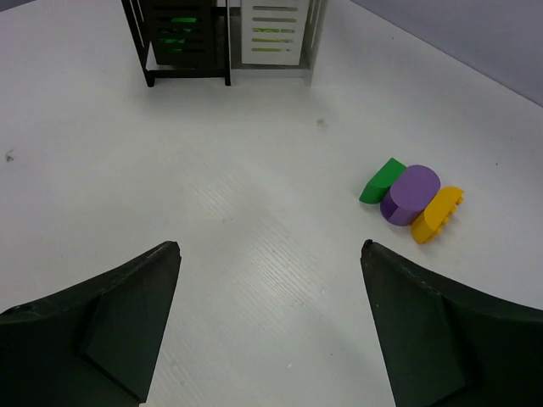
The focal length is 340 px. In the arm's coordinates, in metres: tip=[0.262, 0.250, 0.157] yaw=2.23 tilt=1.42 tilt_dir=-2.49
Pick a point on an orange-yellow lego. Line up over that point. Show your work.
Orange-yellow lego: at (427, 226)
Spot straight below the gripper: (259, 327)
Error right in the image ≈ 0.155 m
Error up in the image ≈ 0.085 m
Image right, in the arm's axes = (cos(yaw), sin(yaw)) = (cos(2.23), sin(2.23)) = (-0.612, 0.790)
Image up, in the arm's axes = (-sin(yaw), cos(yaw)) = (-0.790, -0.612)
Move = error right × image right + error up × image up = 0.155 × (-0.612, 0.790) + 0.085 × (-0.790, -0.612) = (-0.162, 0.070) m
New position = tip + move = (0.262, 0.250) + (-0.162, 0.070) = (0.100, 0.320) m
Distance to move = √((-0.162)² + 0.070²) = 0.176 m
Lined up to begin with (within 0.02 m)? 0.176 ≥ 0.02, so no
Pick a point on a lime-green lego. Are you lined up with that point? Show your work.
Lime-green lego: at (379, 184)
Spot straight below the gripper: (259, 327)
Error right in the image ≈ 0.115 m
Error up in the image ≈ 0.129 m
Image right, in the arm's axes = (cos(yaw), sin(yaw)) = (cos(2.23), sin(2.23)) = (-0.612, 0.790)
Image up, in the arm's axes = (-sin(yaw), cos(yaw)) = (-0.790, -0.612)
Move = error right × image right + error up × image up = 0.115 × (-0.612, 0.790) + 0.129 × (-0.790, -0.612) = (-0.172, 0.012) m
New position = tip + move = (0.262, 0.250) + (-0.172, 0.012) = (0.090, 0.262) m
Distance to move = √((-0.172)² + 0.012²) = 0.172 m
Lined up (within 0.02 m)? 0.172 ≥ 0.02, so no
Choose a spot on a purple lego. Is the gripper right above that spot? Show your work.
Purple lego: at (417, 186)
Spot straight below the gripper: (259, 327)
Error right in the image ≈ 0.154 m
Error up in the image ≈ 0.129 m
Image right, in the arm's axes = (cos(yaw), sin(yaw)) = (cos(2.23), sin(2.23)) = (-0.612, 0.790)
Image up, in the arm's axes = (-sin(yaw), cos(yaw)) = (-0.790, -0.612)
Move = error right × image right + error up × image up = 0.154 × (-0.612, 0.790) + 0.129 × (-0.790, -0.612) = (-0.196, 0.043) m
New position = tip + move = (0.262, 0.250) + (-0.196, 0.043) = (0.066, 0.293) m
Distance to move = √((-0.196)² + 0.043²) = 0.201 m
Lined up (within 0.02 m)? 0.201 ≥ 0.02, so no
